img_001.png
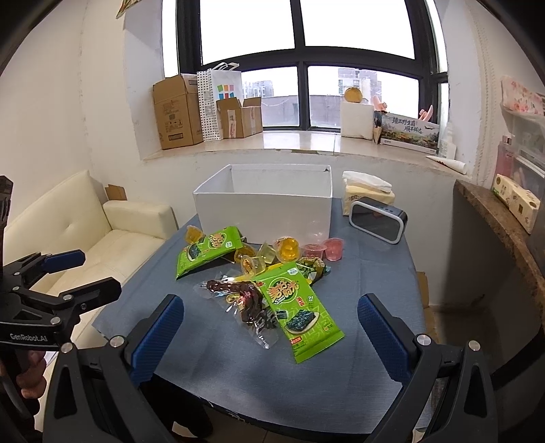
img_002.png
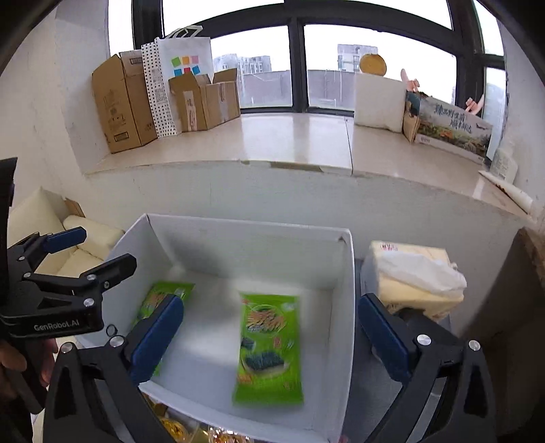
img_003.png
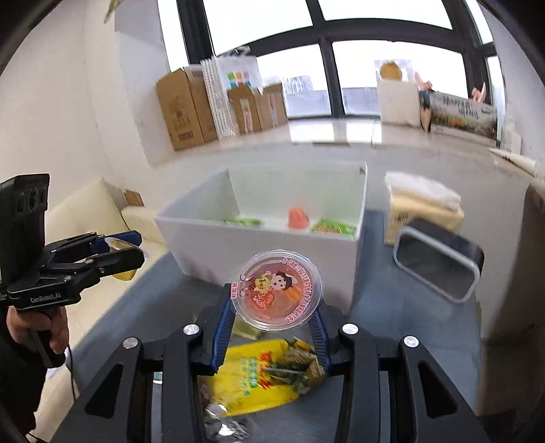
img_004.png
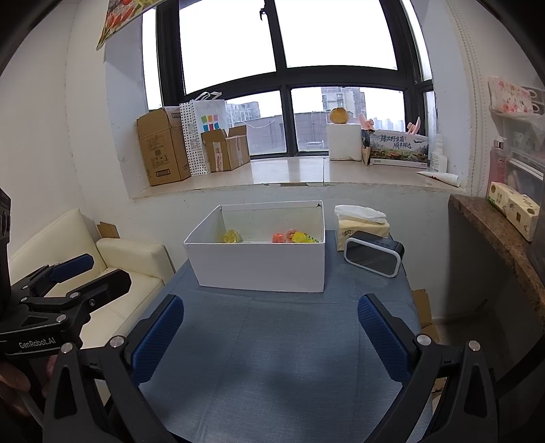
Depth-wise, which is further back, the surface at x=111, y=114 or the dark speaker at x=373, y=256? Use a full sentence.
In this photo, of the surface at x=111, y=114 and the dark speaker at x=373, y=256, the more distant one is the surface at x=111, y=114.
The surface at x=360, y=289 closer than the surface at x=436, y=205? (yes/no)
yes
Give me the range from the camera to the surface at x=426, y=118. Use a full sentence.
The image puts the surface at x=426, y=118 at a depth of 72.6 cm.
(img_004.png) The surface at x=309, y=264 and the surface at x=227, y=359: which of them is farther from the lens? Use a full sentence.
Of the surface at x=309, y=264 and the surface at x=227, y=359, the one farther from the camera is the surface at x=309, y=264.
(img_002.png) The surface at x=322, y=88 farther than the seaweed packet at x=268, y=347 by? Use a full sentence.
The surface at x=322, y=88 sits deeper in the scene than the seaweed packet at x=268, y=347, by 44.4 cm.
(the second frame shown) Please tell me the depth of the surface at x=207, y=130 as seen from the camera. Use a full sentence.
The distance between the lens and the surface at x=207, y=130 is 60.0 cm.
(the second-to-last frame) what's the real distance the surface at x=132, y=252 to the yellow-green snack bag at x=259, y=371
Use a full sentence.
The estimated distance from the yellow-green snack bag at x=259, y=371 to the surface at x=132, y=252 is 15.7 cm.
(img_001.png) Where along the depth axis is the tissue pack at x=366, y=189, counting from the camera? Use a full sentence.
By my estimate, the tissue pack at x=366, y=189 is 47.4 cm from the camera.
